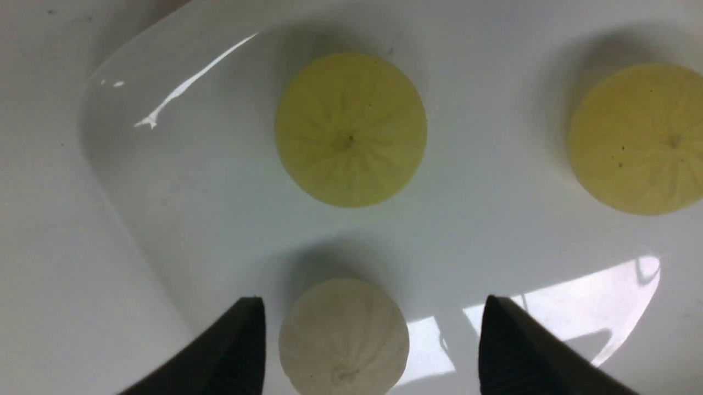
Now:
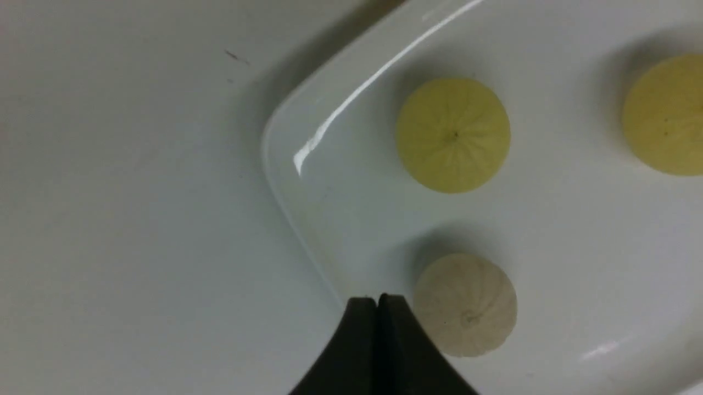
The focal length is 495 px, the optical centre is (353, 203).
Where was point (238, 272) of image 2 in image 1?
[50, 274]
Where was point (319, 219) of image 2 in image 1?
[168, 216]
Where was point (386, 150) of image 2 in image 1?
[265, 134]
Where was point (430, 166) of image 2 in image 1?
[312, 176]
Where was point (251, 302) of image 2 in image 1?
[68, 314]
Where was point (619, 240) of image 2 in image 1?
[539, 276]
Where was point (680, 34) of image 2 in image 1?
[655, 33]
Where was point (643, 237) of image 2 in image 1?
[566, 275]
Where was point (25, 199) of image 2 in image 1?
out of view
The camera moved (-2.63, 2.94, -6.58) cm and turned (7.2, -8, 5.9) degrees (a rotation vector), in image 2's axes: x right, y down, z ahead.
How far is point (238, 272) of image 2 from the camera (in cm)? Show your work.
Same point in image 1: (50, 274)
Lens distortion: small
With the camera's turn undone = (50, 274) rotated by (-7.2, 8, -5.9) degrees = (142, 358)
Disparity in x = 142 - 238 = -96 px
Pixels from centre = 142 - 353 = -211 px
Depth = (focal length × move right - pixels from centre × move ahead) / disparity = (495 × (-2.63) - (-211) × (-6.58)) / (-96) = (-1301.85 - 1388.38) / (-96) = -2690.23 / (-96) = 28.0 cm
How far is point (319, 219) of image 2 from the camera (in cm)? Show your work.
Same point in image 1: (168, 216)
Lens distortion: small
With the camera's turn undone = (168, 216) rotated by (-7.2, 8, -5.9) degrees = (247, 292)
Disparity in y = 292 - 219 = 73 px
Pixels from centre = 292 - 203 = 89 px
Depth = (focal length × move down - pixels from centre × move ahead) / disparity = (495 × 2.94 - 89 × (-6.58)) / 73 = (1455.3 - (-585.62)) / 73 = 2040.92 / 73 = 28.0 cm
